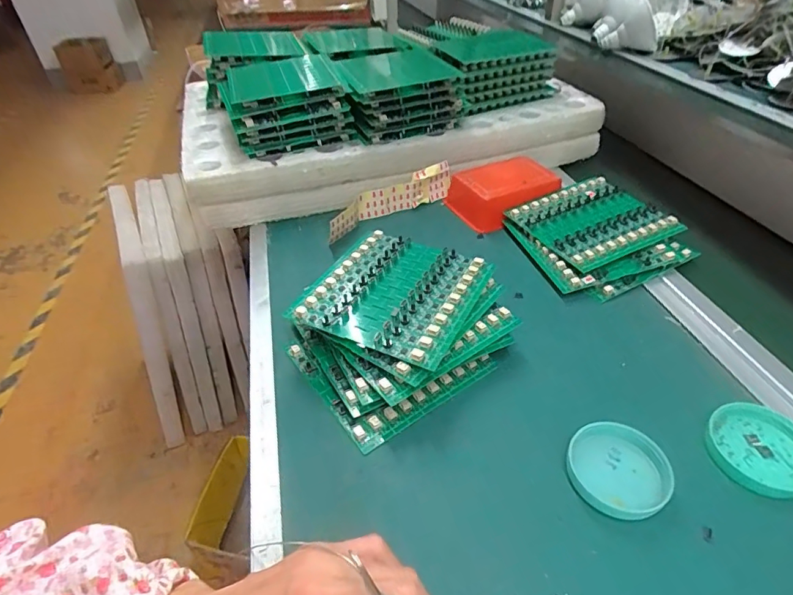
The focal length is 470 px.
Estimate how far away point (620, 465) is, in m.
0.309
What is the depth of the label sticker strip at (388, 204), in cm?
57.7
